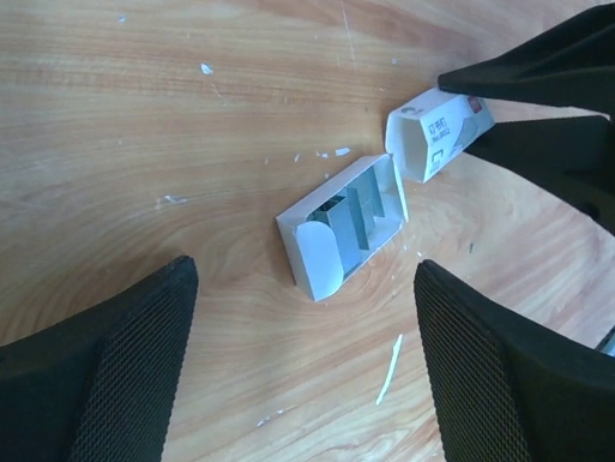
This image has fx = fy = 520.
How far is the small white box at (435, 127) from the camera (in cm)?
22.4
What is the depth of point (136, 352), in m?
0.10
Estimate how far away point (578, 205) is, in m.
0.21
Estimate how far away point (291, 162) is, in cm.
18.4
